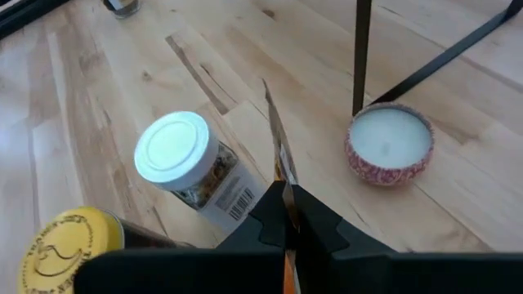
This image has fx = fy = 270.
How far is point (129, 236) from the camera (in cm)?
13.8
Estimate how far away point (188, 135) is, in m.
0.140
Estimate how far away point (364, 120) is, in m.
0.203
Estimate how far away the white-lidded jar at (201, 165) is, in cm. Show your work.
True span ≈ 3.7 cm
Endpoints: (180, 198), (218, 141)
Span in pixels = √((218 − 180)² + (198 − 141)²) = 69 px
Depth = focal length × true span ÷ span in pixels = 270 × 3.7 ÷ 69 = 14.5 cm
